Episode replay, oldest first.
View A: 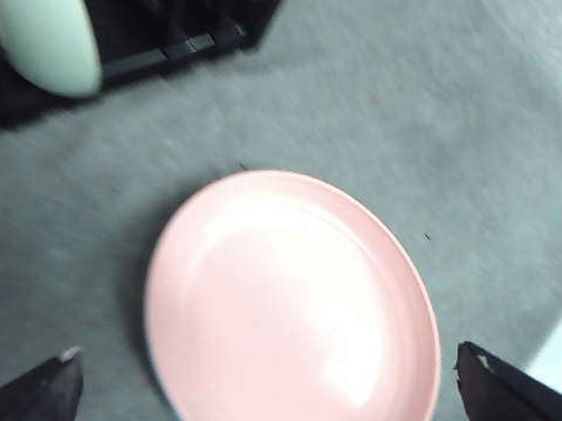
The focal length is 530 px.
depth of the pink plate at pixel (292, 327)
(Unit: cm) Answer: 35.6
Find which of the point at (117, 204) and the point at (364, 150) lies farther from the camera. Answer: point at (364, 150)
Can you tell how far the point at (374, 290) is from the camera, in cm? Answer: 39.1
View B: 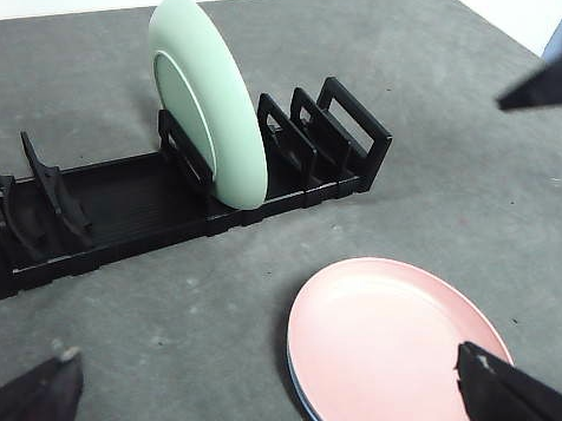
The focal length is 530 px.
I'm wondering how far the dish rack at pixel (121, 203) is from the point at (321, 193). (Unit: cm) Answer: 21.4
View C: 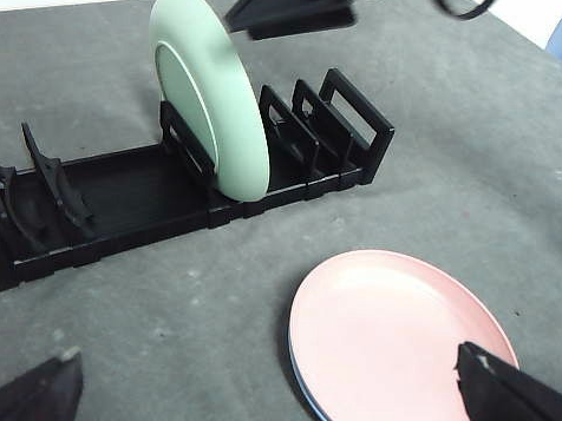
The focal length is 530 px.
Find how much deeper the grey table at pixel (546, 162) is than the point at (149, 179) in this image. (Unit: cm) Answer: 19.2
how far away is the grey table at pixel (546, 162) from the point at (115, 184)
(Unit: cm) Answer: 56.4
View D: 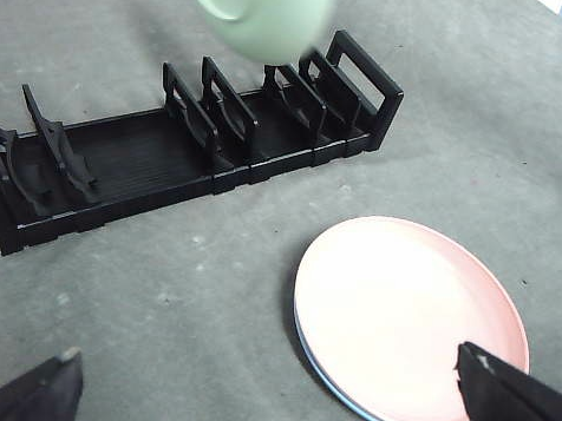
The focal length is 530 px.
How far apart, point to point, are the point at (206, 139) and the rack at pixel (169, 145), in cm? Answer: 4.8
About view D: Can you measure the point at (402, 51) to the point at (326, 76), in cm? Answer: 20.8
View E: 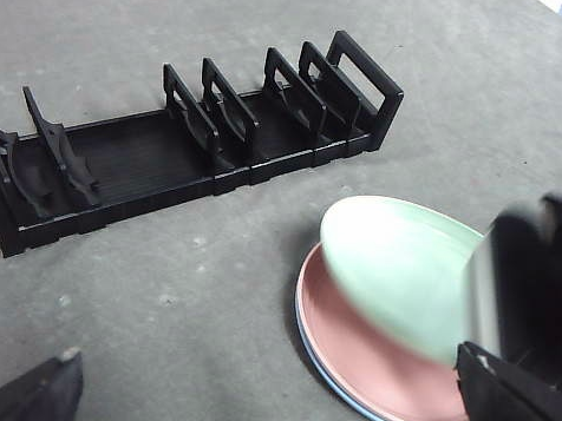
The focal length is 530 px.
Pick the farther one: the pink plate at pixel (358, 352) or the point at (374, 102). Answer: point at (374, 102)
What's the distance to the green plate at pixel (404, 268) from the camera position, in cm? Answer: 44.6
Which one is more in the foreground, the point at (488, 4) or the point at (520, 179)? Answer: point at (520, 179)
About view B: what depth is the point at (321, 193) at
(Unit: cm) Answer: 59.5
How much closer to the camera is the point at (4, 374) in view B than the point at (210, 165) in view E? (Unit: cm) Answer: 12.9
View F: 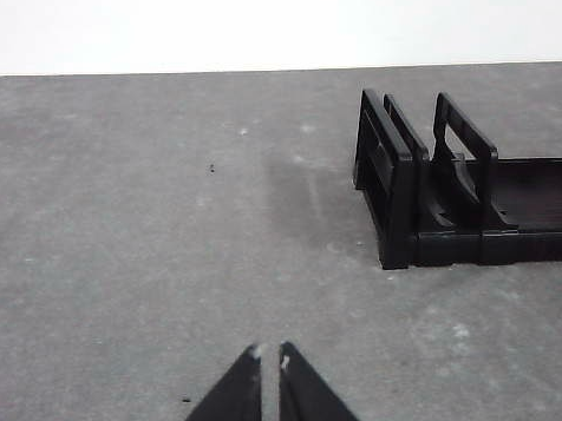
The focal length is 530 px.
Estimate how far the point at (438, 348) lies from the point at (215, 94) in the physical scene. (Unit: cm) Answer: 44.0
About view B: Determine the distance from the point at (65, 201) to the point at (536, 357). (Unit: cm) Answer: 46.7
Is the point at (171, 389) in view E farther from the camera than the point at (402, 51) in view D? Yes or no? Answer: no
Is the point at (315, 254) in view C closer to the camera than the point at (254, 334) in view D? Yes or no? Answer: no
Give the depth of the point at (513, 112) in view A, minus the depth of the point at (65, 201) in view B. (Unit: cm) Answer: 7.8
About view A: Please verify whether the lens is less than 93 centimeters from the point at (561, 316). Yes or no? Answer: yes
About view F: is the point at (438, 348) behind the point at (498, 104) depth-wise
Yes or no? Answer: no
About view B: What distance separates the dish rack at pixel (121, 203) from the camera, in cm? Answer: 52.6
